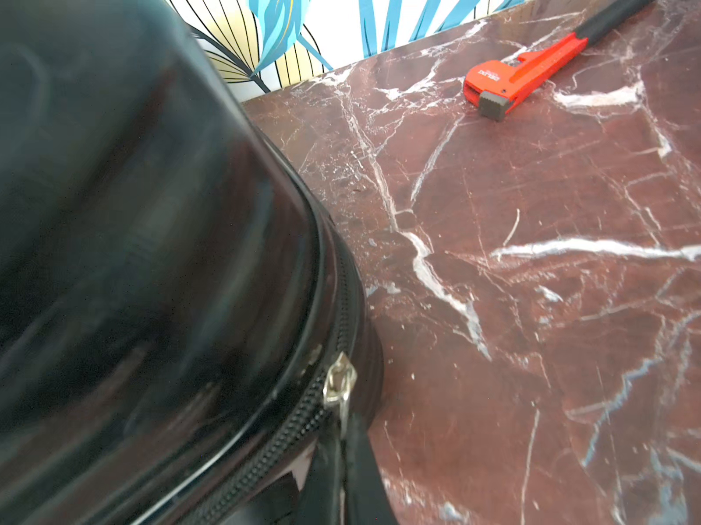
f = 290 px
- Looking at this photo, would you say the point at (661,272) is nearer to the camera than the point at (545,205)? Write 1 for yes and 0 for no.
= 1
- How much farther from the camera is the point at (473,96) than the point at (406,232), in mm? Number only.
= 46
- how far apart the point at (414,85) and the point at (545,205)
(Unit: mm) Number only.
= 213
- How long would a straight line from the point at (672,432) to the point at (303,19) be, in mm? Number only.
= 534
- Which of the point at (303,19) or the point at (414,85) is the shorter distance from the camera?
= point at (414,85)
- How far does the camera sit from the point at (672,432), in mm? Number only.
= 160
